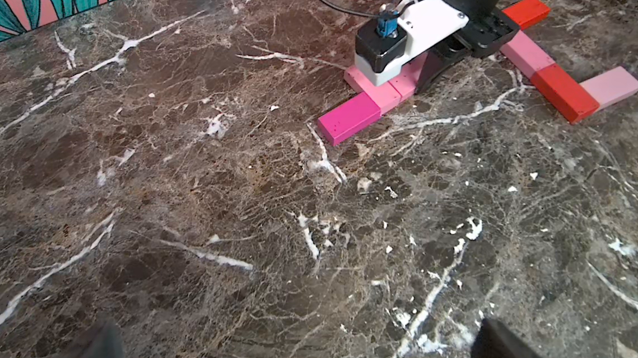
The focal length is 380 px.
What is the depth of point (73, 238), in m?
0.331
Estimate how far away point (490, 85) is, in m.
0.419
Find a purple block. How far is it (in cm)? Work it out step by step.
Location: (354, 114)
Opposite edges: (323, 134), (374, 103)
Size in the image = sqrt((374 - 323)^2 + (134 - 103)^2) = 60 px
Actual size: about 6.3 cm
Distance from the camera = focal length * actual size / size in the image = 380 * 6.3 / 60 = 39.9 cm
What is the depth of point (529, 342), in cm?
28.3
